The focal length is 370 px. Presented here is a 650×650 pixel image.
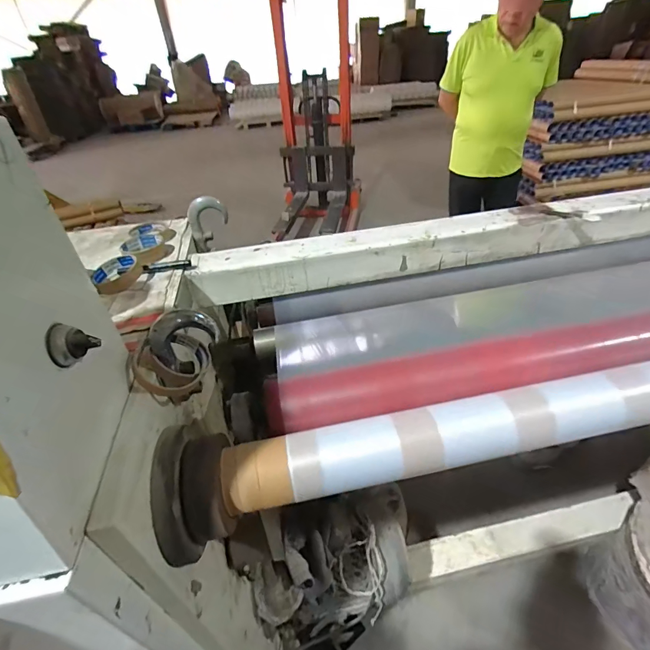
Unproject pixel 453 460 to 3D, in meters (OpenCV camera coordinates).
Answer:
(0.155, 0.163, 0.444)

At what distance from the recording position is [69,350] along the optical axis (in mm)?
301

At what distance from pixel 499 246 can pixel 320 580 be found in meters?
0.819

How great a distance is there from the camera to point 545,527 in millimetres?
1196

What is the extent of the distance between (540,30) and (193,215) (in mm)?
1830

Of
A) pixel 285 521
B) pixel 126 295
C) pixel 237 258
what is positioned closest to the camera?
pixel 126 295

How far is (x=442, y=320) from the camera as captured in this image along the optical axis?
0.854 meters

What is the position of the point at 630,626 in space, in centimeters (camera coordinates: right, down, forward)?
(89.3, 88.1, 107.6)

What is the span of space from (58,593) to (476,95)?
2251 mm

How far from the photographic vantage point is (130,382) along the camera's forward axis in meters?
0.436

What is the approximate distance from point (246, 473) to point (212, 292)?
0.362 m

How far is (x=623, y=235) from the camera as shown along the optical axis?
2.576 ft

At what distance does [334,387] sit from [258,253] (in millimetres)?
331

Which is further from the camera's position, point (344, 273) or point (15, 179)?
point (344, 273)

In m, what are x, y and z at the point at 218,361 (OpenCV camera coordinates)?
(-0.231, 0.080, 0.800)

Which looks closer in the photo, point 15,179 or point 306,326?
point 15,179

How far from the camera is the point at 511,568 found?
1.151m

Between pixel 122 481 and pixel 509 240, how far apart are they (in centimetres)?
74.5

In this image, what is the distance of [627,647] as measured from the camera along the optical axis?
42.56 inches

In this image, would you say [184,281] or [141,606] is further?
[184,281]

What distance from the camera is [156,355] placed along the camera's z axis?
44.6 cm

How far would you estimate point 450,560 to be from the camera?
1137mm

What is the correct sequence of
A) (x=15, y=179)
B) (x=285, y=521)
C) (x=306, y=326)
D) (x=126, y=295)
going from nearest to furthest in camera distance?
(x=15, y=179)
(x=126, y=295)
(x=306, y=326)
(x=285, y=521)
